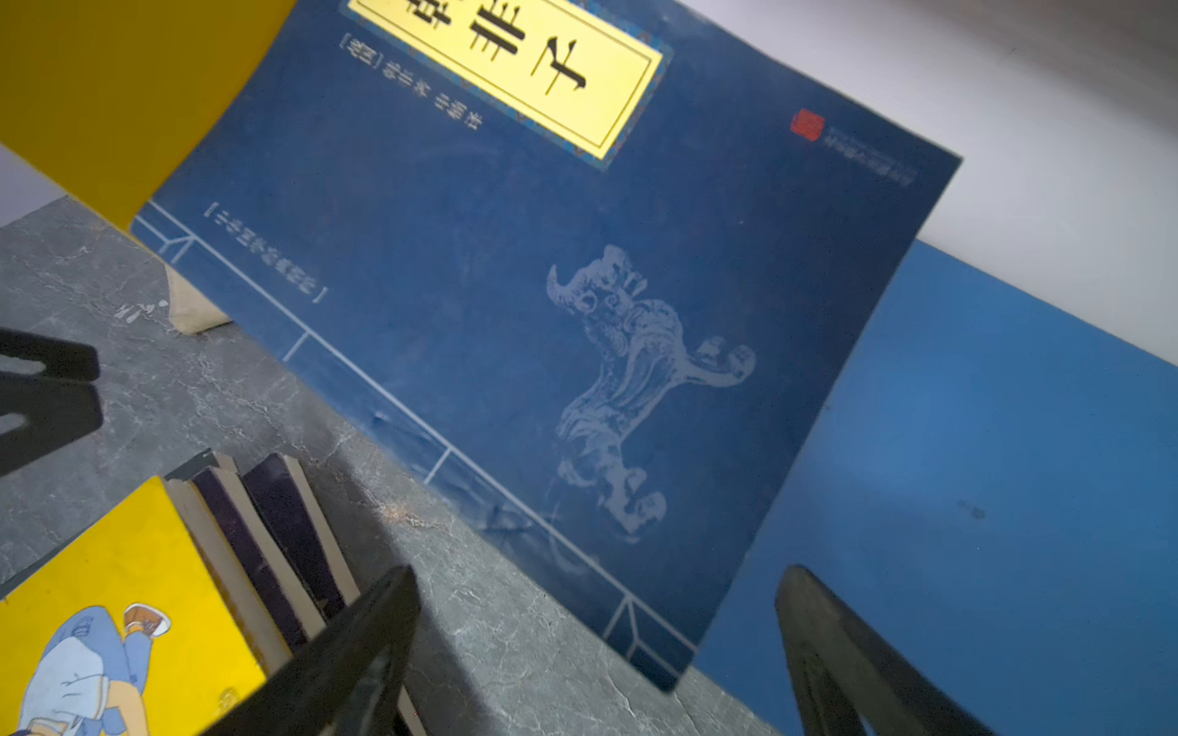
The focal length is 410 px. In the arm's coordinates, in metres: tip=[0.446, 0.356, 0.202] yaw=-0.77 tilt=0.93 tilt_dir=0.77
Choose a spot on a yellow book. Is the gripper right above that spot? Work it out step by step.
Yellow book: pixel (129, 655)
Spot straight below the gripper: (589, 590)
Error right in the image ~ -0.204 m
Error up in the image ~ -0.025 m
Image right, in the arm's axes = (cos(yaw), sin(yaw)) = (cos(-0.77), sin(-0.77)) = (0.718, -0.696)
Image up, in the arm's axes = (-sin(yaw), cos(yaw)) = (0.696, 0.718)
Move = error right * image right + error up * image up = -0.204 * (0.718, -0.696) + (-0.025) * (0.696, 0.718) = (-0.164, 0.124) m
New position = tip + move = (0.446, 0.356) + (-0.164, 0.124) = (0.282, 0.480) m
Length of the move = sqrt((-0.164)**2 + 0.124**2) = 0.206 m
Lined up (within 0.02 m)? 0.206 >= 0.02, so no
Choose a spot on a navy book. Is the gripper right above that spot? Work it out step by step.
Navy book: pixel (554, 228)
Spot straight below the gripper: (589, 590)
Error right in the image ~ -0.010 m
Error up in the image ~ 0.079 m
Image right, in the arm's axes = (cos(yaw), sin(yaw)) = (cos(-0.77), sin(-0.77)) = (0.718, -0.696)
Image up, in the arm's axes = (-sin(yaw), cos(yaw)) = (0.696, 0.718)
Move = error right * image right + error up * image up = -0.010 * (0.718, -0.696) + 0.079 * (0.696, 0.718) = (0.048, 0.064) m
New position = tip + move = (0.446, 0.356) + (0.048, 0.064) = (0.494, 0.420) m
Length of the move = sqrt(0.048**2 + 0.064**2) = 0.080 m
Lined up (within 0.02 m)? 0.080 >= 0.02, so no
